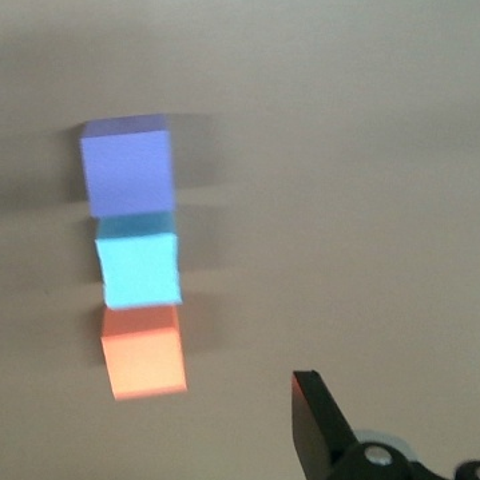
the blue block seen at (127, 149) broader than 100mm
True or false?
False
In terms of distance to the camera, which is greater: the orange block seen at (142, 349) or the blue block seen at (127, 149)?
The orange block
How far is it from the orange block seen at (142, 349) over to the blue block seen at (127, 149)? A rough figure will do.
About 17cm
